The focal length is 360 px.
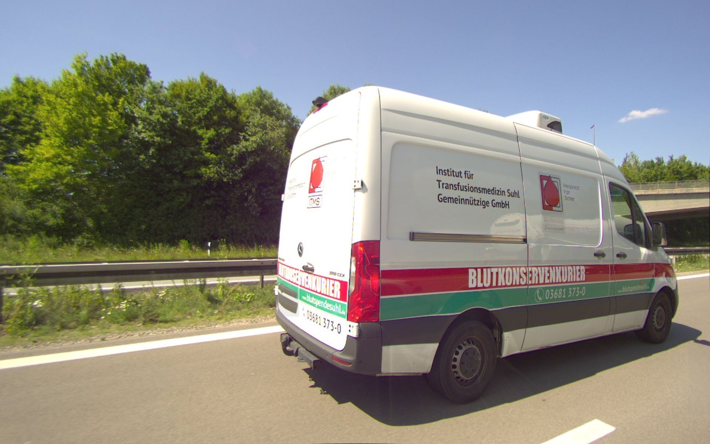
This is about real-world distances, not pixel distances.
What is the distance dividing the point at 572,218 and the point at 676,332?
3364 mm

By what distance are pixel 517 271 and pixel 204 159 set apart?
31.2 metres

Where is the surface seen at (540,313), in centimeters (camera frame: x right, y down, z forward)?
(187, 87, 372)

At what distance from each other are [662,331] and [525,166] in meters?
3.94

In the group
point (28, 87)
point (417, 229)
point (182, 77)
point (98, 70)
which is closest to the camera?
point (28, 87)

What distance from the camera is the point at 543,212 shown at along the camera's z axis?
3653mm

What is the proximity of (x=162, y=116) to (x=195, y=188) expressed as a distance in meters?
27.7

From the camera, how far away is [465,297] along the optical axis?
309cm

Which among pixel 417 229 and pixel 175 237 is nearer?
pixel 417 229

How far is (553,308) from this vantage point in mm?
3763

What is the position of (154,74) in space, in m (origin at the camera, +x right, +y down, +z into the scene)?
(-1.15, -0.82, 2.06)

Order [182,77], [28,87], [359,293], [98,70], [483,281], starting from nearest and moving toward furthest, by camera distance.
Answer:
[28,87]
[98,70]
[182,77]
[359,293]
[483,281]

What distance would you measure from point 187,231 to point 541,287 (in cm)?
2681

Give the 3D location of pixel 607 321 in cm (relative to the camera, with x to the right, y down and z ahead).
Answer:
(290, 108, 423)

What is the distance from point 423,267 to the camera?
2.98 m

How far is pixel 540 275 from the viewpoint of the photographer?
3677 mm

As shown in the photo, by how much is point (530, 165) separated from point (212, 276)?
10.5ft

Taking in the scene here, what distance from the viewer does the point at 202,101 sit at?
84.9 inches

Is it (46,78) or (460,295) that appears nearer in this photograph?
(46,78)

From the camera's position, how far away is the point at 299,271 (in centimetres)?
244

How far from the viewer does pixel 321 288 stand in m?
2.54

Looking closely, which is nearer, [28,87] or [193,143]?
[28,87]

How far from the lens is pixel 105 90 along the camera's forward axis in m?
1.92
